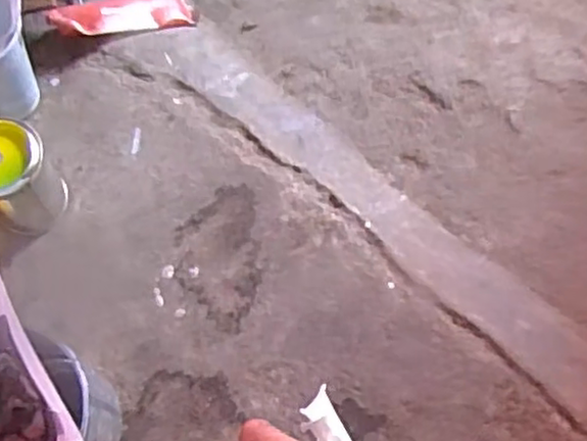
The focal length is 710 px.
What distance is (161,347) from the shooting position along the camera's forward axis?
26.01 inches

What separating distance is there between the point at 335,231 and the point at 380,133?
0.505 feet

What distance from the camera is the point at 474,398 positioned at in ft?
2.16

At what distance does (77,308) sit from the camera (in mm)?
668

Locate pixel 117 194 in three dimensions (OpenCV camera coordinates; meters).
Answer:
(-0.178, -0.026, 0.706)

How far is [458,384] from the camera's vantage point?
0.66m

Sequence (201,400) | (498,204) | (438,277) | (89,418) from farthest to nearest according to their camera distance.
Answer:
1. (498,204)
2. (438,277)
3. (201,400)
4. (89,418)

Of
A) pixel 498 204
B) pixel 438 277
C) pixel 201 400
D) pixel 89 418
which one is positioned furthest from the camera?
pixel 498 204

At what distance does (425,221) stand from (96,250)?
1.114 ft

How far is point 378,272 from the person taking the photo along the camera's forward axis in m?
0.70

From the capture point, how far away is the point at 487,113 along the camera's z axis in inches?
32.50

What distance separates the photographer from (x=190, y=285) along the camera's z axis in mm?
680

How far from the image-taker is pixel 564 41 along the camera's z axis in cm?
86.1

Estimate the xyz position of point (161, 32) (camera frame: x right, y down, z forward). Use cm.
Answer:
(-14.9, -21.1, 79.5)

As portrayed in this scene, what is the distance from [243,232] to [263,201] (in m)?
0.04

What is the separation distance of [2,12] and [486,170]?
518mm

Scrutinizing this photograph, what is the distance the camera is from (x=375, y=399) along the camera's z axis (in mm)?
648

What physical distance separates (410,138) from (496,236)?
0.465 feet

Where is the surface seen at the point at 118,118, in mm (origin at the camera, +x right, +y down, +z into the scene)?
(-184, -106, 737)

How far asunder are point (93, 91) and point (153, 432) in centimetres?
36.3

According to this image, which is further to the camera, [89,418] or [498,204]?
[498,204]

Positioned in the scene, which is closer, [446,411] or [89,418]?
[89,418]

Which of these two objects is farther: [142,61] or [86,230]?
[142,61]
